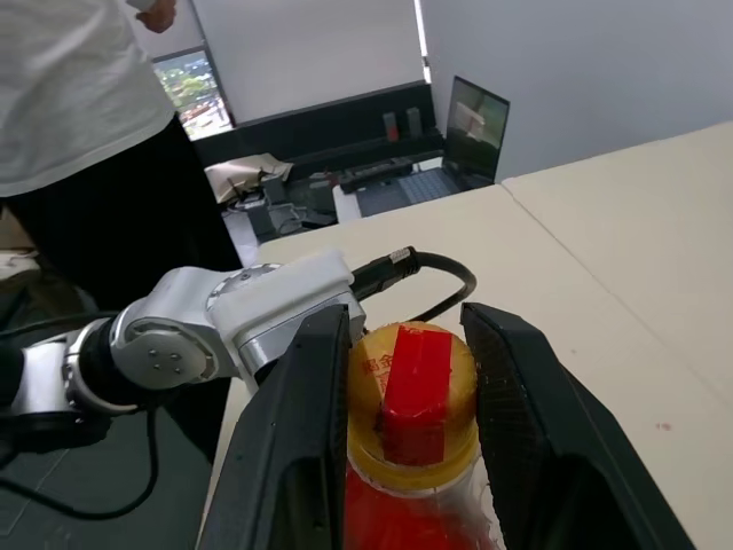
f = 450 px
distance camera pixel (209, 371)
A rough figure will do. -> ~25cm
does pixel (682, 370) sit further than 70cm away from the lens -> No
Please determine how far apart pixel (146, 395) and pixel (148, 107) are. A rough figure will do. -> ~59cm
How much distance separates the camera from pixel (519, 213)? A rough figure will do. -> ~60cm
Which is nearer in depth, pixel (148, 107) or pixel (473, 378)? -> Pixel (473, 378)
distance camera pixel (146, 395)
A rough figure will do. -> ~27cm
